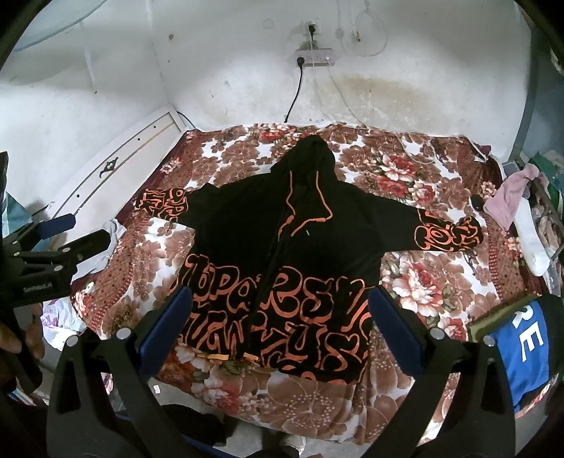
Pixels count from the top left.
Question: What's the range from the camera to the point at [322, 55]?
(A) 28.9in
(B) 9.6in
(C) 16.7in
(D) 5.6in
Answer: A

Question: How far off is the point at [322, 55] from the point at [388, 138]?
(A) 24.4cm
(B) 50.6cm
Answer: B

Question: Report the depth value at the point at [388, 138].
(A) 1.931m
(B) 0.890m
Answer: B

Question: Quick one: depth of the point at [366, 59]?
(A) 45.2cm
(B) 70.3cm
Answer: B

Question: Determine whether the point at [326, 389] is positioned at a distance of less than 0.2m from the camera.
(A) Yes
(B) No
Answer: B

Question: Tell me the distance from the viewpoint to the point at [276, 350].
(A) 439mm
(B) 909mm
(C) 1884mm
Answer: A

